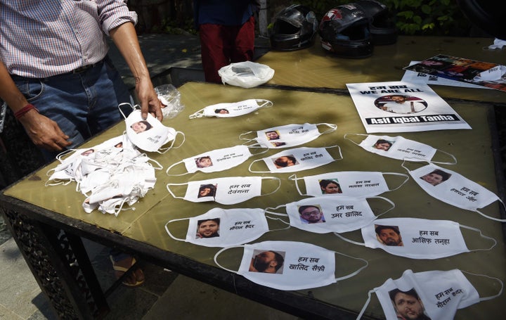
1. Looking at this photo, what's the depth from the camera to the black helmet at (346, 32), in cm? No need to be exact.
219
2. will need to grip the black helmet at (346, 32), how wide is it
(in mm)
238
